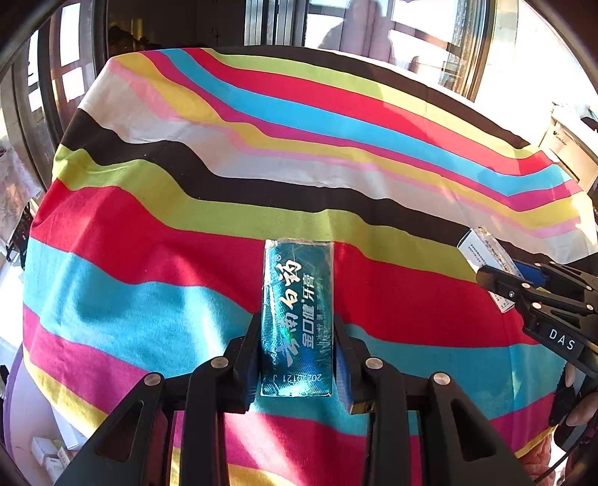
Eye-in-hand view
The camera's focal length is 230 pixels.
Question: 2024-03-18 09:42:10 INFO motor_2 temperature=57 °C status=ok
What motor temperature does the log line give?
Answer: The log line gives a motor temperature of 57 °C.

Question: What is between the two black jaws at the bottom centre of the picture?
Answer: A shiny teal box with white Chinese writing

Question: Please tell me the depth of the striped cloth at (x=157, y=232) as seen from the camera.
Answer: About 0.161m.

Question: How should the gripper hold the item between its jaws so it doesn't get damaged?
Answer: Grip its sides gently, without crushing it.

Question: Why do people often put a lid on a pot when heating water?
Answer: A lid keeps the heat in, so the water boils sooner.

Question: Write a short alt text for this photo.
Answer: A black gripper holds a shiny teal box over a colourful striped cloth, with a second gripper at the right.

